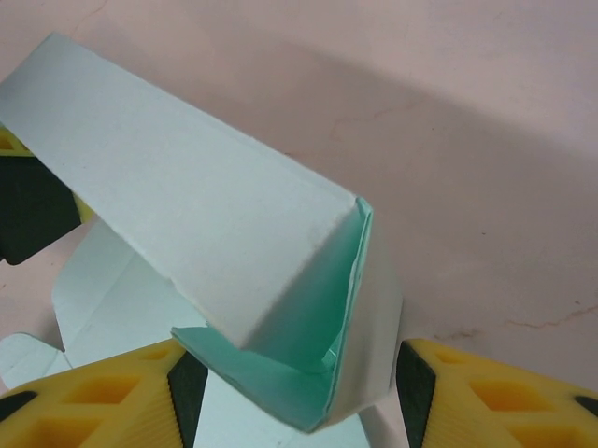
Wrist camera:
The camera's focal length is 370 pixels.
### you need to point at the paper box @ (225,226) - up or down in your camera picture?
up

### At what distance from the camera does the paper box @ (225,226) appear? No need to be exact.
8 cm

### Horizontal alignment with the paper box @ (225,226) requires moving which way, left or right?
left

